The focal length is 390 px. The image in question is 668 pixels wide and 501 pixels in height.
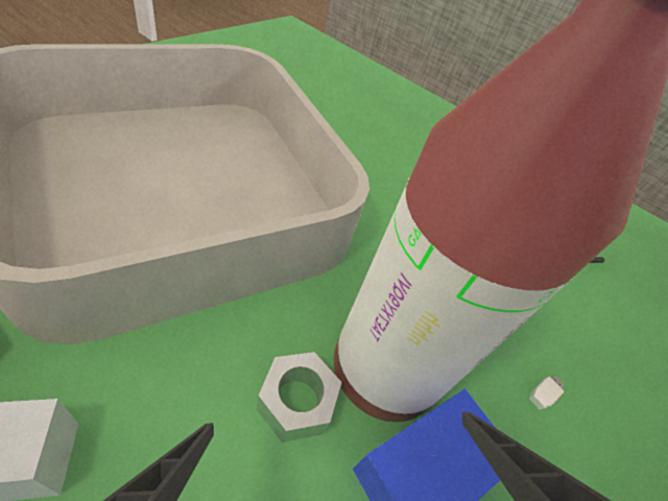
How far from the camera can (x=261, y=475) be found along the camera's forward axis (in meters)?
0.193

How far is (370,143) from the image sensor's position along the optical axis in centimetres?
40.9

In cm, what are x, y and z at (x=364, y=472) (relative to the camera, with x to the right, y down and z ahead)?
(1.5, 10.8, 19.0)

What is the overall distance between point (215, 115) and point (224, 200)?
0.398ft

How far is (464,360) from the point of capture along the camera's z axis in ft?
0.541

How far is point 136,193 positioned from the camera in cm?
29.2

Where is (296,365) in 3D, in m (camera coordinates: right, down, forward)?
(-0.020, 0.063, 0.212)

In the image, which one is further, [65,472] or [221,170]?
[221,170]

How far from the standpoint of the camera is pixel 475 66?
1.871 ft

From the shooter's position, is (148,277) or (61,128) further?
(61,128)

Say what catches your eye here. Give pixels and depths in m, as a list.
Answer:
- plug (547,392): 0.248 m
- bin (160,181): 0.306 m
- block (430,459): 0.185 m
- nut (309,376): 0.219 m
- bottle (506,206): 0.109 m

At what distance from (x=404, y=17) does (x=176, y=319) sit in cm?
57.7

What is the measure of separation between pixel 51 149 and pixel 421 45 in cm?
52.3

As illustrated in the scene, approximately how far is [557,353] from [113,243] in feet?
1.042

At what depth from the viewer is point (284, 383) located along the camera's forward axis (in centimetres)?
22.3

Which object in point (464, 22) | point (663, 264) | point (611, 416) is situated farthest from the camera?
point (464, 22)

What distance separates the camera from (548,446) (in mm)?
233

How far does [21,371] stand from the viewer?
0.201 meters
